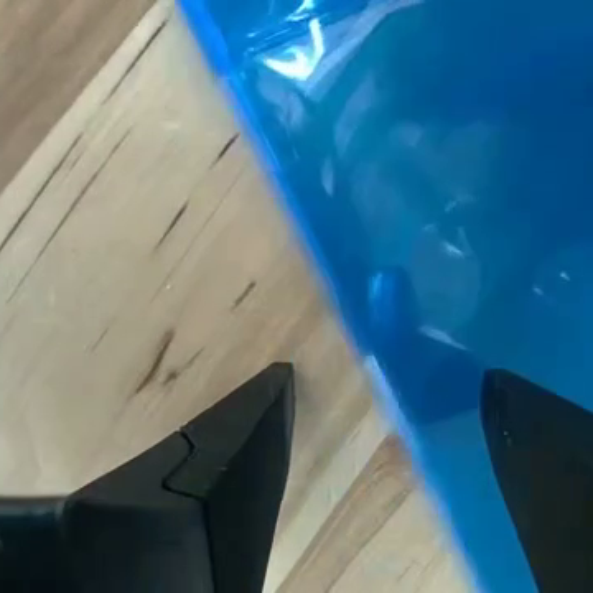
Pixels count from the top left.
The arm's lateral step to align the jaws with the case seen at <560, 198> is 39 millimetres to the right.
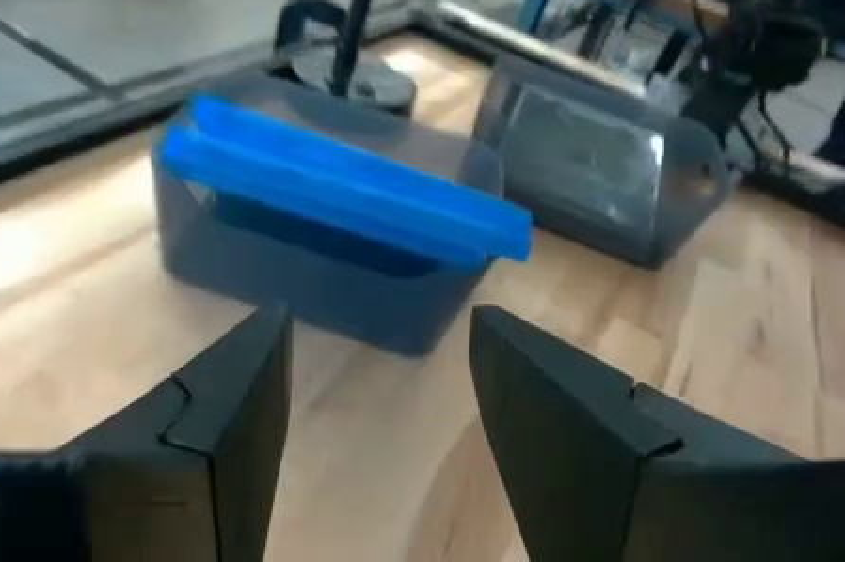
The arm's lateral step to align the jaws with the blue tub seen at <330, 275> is 15 millimetres to the left.
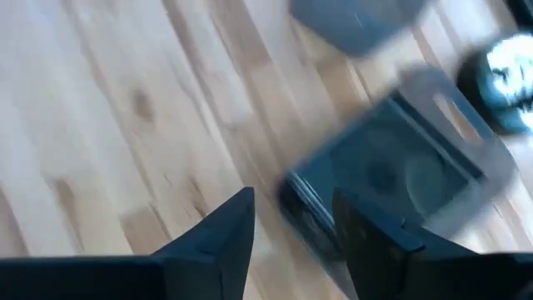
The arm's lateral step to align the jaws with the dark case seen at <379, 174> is 93 millimetres to the right.
